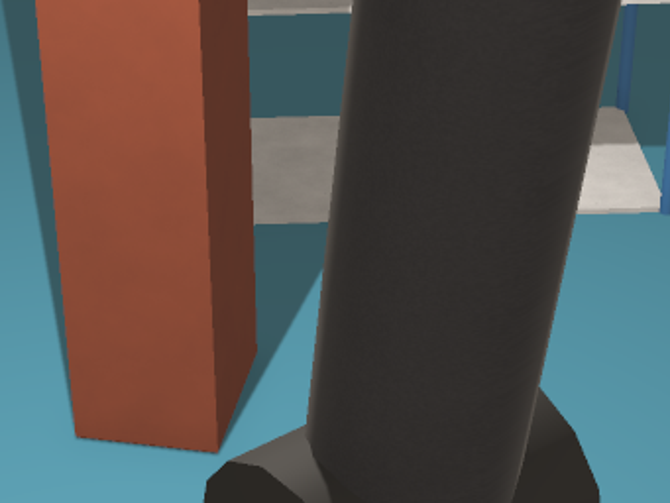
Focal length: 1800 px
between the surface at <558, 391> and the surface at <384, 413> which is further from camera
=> the surface at <558, 391>
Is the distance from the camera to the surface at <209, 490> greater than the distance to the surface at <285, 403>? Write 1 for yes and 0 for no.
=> 0
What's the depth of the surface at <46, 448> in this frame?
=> 199 centimetres
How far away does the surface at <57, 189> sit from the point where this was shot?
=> 185 centimetres
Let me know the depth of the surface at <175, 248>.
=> 186 centimetres
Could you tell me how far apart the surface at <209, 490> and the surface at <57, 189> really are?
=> 131 centimetres
